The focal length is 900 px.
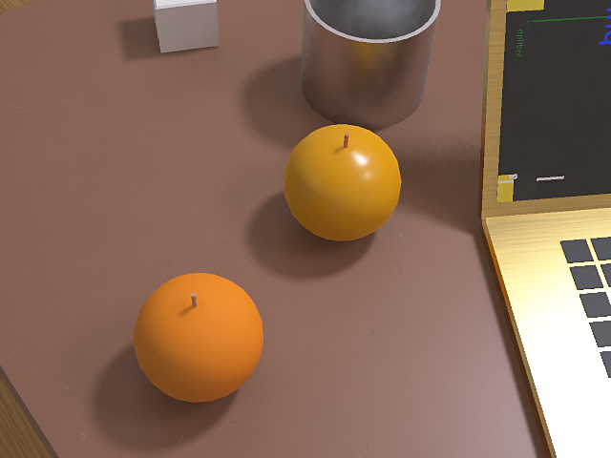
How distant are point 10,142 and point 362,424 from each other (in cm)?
29.8

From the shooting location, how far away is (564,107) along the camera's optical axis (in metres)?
0.532

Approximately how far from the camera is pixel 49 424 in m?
0.478

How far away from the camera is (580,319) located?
0.512m

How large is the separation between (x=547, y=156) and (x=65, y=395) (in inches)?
12.23

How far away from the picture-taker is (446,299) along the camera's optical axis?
0.532 m

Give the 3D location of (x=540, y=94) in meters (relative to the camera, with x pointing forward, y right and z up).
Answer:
(0.527, 0.137, 0.078)

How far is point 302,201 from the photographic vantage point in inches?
20.41

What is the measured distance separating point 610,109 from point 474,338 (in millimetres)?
159

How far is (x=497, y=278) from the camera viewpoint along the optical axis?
0.531 metres

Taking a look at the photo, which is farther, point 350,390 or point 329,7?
point 329,7

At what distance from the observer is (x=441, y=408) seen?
49.0 centimetres

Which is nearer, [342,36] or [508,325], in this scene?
[508,325]

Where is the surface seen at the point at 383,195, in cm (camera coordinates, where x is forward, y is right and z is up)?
(51.6, 4.4, 1.9)

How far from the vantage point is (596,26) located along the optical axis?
515 mm

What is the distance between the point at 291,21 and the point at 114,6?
0.441 ft
